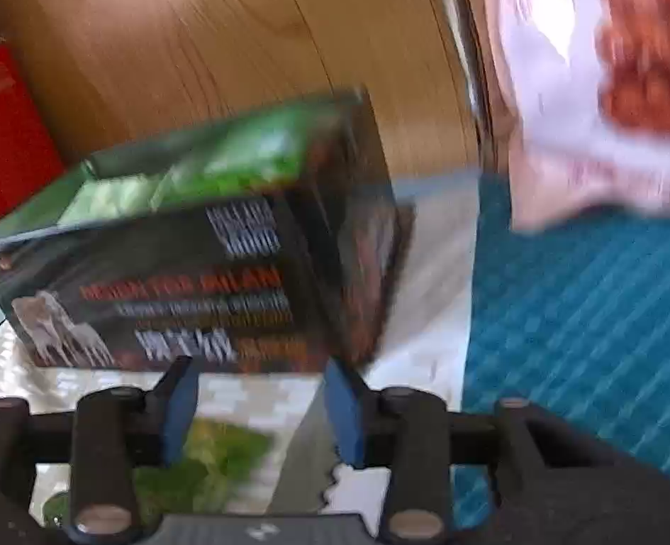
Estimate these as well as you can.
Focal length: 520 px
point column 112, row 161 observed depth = 30.8 centimetres
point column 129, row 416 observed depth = 8.9 centimetres
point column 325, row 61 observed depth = 35.9 centimetres
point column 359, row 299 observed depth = 22.9 centimetres
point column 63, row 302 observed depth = 24.3 centimetres
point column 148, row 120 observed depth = 41.8 centimetres
